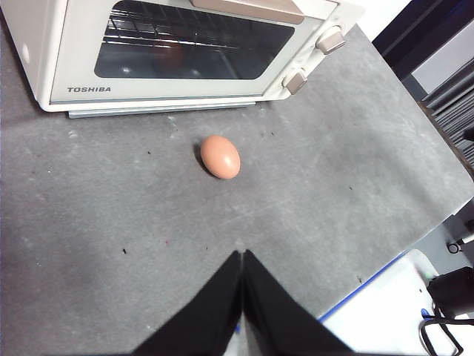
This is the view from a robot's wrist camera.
1. Scanning upward from the bottom edge of the image, which of the beige handle or the egg at [219, 153] do you hit first?
A) the beige handle B) the egg
B
2. Treated as a south-up map, would the egg at [219, 153] lie to the north of the beige handle?
A) yes B) no
A
